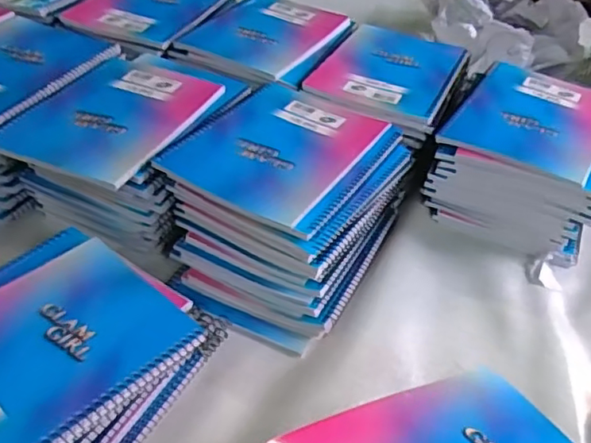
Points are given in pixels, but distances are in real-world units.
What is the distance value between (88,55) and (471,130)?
0.445m

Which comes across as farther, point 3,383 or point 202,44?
point 202,44

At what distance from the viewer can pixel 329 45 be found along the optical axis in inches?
29.04

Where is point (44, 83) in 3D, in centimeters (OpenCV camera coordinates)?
(-26.9, -14.7, 62.2)

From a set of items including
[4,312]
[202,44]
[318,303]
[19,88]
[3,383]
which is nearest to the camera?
[3,383]

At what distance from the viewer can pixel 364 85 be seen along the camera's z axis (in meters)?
0.661

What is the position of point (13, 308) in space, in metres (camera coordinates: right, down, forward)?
(-0.218, 0.067, 0.451)

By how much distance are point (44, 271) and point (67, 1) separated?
0.459 m

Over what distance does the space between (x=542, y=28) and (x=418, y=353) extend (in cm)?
70.7

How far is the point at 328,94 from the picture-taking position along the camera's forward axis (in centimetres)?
64.5

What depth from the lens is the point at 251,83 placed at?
0.656 meters

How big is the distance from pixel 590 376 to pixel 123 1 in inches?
28.06

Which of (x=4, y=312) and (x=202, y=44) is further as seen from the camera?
(x=202, y=44)

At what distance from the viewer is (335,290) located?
0.534 metres

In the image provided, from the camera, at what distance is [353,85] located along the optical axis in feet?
2.170

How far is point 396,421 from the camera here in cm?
35.5

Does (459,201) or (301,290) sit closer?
(301,290)

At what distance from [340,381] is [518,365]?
16.5 cm

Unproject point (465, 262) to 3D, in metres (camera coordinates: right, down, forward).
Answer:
(0.180, 0.043, 0.614)

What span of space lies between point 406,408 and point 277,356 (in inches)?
6.58

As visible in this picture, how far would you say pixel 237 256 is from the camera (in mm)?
545

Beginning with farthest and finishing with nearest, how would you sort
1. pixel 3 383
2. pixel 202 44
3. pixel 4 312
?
1. pixel 202 44
2. pixel 4 312
3. pixel 3 383

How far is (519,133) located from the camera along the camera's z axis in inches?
23.79
